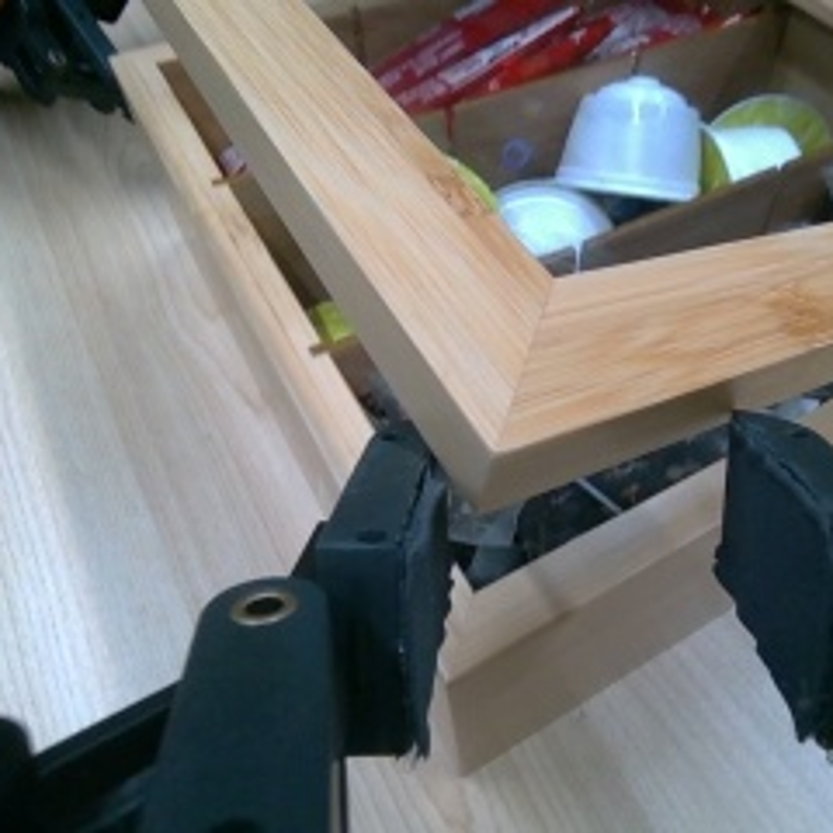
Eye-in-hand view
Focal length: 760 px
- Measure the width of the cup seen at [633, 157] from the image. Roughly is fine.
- I'd estimate 40 millimeters.
